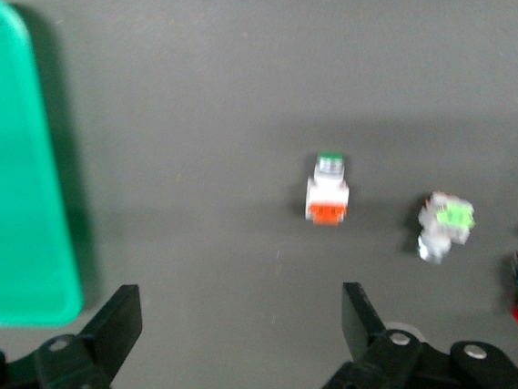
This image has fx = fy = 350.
(1) To give the orange-topped button at column 328, row 194 more sideways clearance from the green-faced button at column 444, row 220, which way should the orange-topped button at column 328, row 194 be slid in the image, left or right?
Solution: left
(2) Coming at the green-faced button at column 444, row 220 from the same side as the orange-topped button at column 328, row 194: is that the left or right in the camera image?
Solution: left
